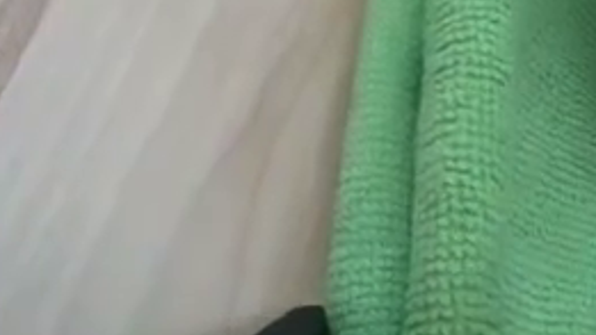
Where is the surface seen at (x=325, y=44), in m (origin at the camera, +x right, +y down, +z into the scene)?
(0.005, -0.021, 0.128)

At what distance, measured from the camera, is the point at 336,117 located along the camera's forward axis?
0.126 meters

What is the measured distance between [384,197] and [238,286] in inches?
1.03

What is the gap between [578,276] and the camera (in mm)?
129

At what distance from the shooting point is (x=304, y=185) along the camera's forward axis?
0.394 feet

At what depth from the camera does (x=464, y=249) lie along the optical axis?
0.361 feet

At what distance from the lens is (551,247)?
127 mm

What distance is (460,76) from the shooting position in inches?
4.79

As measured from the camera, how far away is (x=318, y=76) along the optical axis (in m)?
0.126

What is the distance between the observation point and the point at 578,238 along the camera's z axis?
132mm

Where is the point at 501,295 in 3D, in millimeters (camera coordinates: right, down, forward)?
(32, 20, 113)

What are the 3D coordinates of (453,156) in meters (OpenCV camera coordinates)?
(0.025, -0.002, 0.116)

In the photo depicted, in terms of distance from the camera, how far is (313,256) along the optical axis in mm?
118
